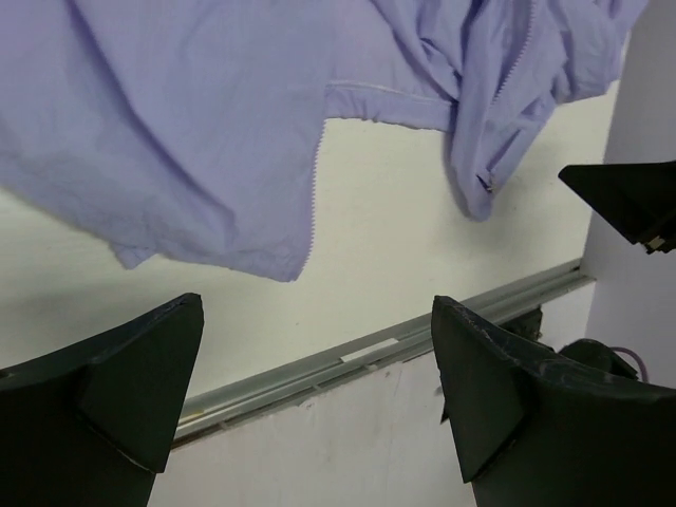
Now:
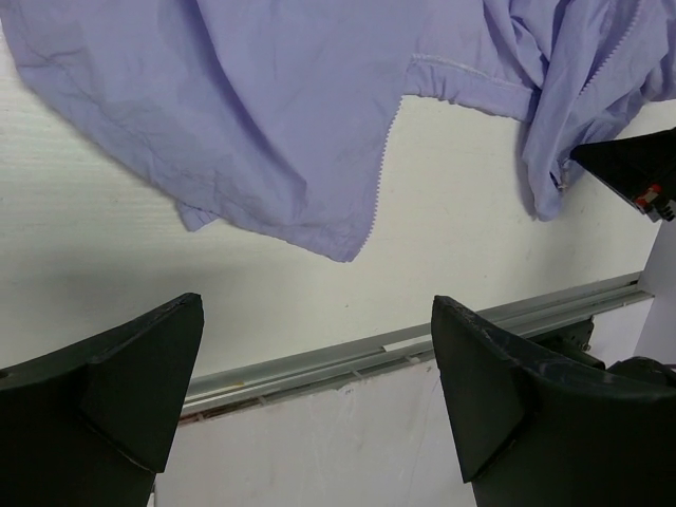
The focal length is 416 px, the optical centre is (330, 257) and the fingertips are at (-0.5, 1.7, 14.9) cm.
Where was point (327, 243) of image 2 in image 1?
[269, 266]
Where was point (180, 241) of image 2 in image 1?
[120, 279]
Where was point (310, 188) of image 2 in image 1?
[239, 217]
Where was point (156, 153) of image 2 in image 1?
[82, 200]
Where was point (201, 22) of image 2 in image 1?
[111, 75]
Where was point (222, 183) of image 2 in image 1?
[152, 221]
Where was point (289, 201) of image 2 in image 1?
[221, 231]
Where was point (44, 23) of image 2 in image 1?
out of view
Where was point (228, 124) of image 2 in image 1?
[151, 165]
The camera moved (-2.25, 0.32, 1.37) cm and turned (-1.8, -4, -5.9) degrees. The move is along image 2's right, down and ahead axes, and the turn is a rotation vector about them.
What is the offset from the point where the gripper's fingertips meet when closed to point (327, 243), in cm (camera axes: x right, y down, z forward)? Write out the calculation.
Match in image 1: (269, 266)
Lens distortion: small
Corrected for the turn = (269, 266) rotated by (1.8, 4, 5.9) degrees = (298, 248)
Disparity in x = 298 − 327 = -29 px
Pixels from centre = 298 − 330 = -32 px
Depth = (focal length × move right − pixels from centre × move ahead) ÷ disparity = (416 × (-2.25) − (-32) × 1.37) ÷ (-29) = (-936 − (-43.84)) ÷ (-29) = -892.16 ÷ (-29) = 30.8 cm
Right of the camera = (x − centre x) × depth ÷ focal length = (327 − 330) × 30.8 ÷ 416 = -0.2 cm
Down from the camera = (y − centre y) × depth ÷ focal length = (243 − 257) × 30.8 ÷ 416 = -1.0 cm
From the fingertips = (right, down, depth) − fingertips = (-0.2, -1.0, 30.8) − (-0.5, 1.7, 14.9) = (0.3, -2.7, 15.9) cm
Between the fingers? no
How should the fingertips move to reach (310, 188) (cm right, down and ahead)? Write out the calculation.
Match in image 1: (239, 217)
Lens distortion: small
Corrected for the turn = (239, 217) rotated by (1.8, 4, 5.9) degrees = (274, 197)
Disparity in x = 274 − 310 = -36 px
Pixels from centre = 274 − 330 = -56 px
Depth = (focal length × move right − pixels from centre × move ahead) ÷ disparity = (416 × (-2.25) − (-56) × 1.37) ÷ (-36) = (-936 − (-76.72)) ÷ (-36) = -859.28 ÷ (-36) = 23.9 cm
Right of the camera = (x − centre x) × depth ÷ focal length = (310 − 330) × 23.9 ÷ 416 = -1.1 cm
Down from the camera = (y − centre y) × depth ÷ focal length = (188 − 257) × 23.9 ÷ 416 = -4.0 cm
From the fingertips = (right, down, depth) − fingertips = (-1.1, -4.0, 23.9) − (-0.5, 1.7, 14.9) = (-0.6, -5.7, 9.0) cm
Between the fingers? no
